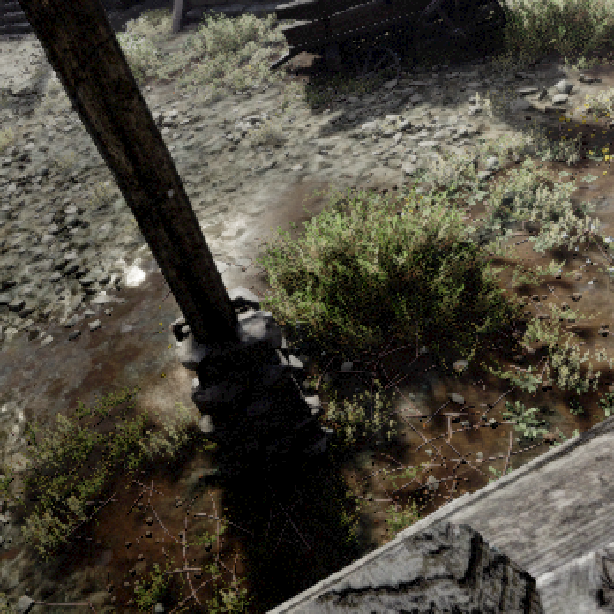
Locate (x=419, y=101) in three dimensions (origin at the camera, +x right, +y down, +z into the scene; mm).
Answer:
(1414, -2668, 7434)

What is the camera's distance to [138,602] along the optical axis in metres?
3.60

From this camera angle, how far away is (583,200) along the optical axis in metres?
5.43

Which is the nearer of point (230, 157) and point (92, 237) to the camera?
point (92, 237)

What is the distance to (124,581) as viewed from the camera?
12.2ft

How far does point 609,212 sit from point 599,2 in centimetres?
403

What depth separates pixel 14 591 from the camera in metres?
3.81

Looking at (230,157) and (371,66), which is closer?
(230,157)

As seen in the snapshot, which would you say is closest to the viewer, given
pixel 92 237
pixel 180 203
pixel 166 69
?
pixel 180 203

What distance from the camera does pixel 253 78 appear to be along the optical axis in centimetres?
934

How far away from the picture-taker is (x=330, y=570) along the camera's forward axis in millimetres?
3517

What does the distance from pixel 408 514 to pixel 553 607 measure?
9.54 ft

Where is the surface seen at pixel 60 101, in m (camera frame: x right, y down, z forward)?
(-4.98, -4.14, 10.92)

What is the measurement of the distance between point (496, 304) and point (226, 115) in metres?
5.57

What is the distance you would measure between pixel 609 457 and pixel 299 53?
9167 mm

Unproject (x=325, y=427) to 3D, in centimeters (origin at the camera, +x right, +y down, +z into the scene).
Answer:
(11, 86, 405)

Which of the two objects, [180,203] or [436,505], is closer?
[180,203]

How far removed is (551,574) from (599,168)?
18.6 ft

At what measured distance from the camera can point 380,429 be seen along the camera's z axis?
415 cm

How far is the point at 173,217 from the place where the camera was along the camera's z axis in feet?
9.11

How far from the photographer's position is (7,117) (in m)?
11.0

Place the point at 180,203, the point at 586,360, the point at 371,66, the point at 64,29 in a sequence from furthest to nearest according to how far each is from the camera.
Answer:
the point at 371,66, the point at 586,360, the point at 180,203, the point at 64,29

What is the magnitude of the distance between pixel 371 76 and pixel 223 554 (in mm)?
6968
